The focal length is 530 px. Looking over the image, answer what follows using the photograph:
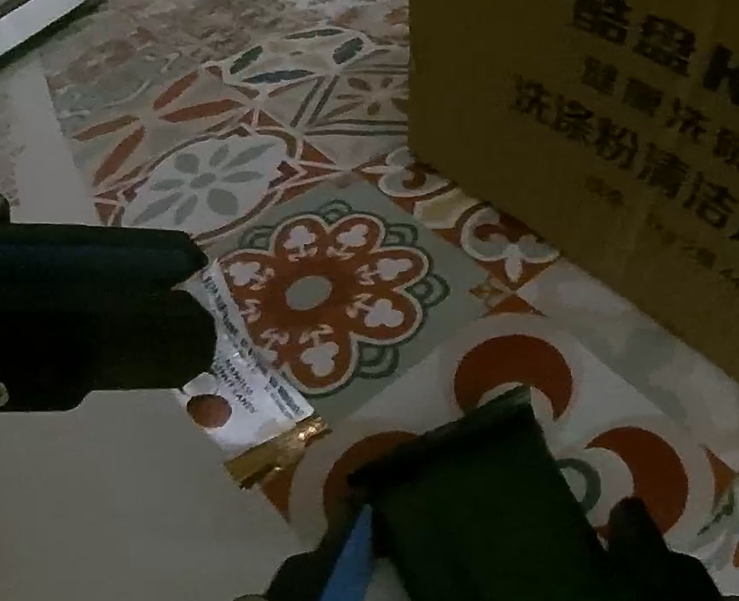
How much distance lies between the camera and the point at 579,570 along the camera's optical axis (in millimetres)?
94

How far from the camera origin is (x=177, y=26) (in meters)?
0.40

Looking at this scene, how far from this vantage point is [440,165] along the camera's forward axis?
7.87 inches

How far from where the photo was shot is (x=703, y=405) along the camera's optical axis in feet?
0.43

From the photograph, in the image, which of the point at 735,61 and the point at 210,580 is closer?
the point at 735,61

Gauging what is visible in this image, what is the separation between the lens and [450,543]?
0.11 meters

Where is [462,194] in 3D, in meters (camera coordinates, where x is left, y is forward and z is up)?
(-0.035, 0.200, 0.042)

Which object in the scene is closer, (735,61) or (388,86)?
(735,61)

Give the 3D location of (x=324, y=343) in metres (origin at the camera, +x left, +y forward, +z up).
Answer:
(0.014, 0.160, -0.013)

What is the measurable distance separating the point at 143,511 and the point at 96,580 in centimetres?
2.6

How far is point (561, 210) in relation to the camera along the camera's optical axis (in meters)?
0.16

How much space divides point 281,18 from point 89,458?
343 mm

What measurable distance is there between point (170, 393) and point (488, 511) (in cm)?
10.3

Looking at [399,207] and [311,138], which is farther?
[311,138]

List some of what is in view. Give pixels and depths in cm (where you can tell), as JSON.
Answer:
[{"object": "dark green snack packet", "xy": [520, 598], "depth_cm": 9.4}, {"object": "white appliance", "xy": [8, 18]}]

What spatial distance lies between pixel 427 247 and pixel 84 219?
164mm

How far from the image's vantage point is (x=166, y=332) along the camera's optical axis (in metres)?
0.08

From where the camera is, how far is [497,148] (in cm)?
16.8
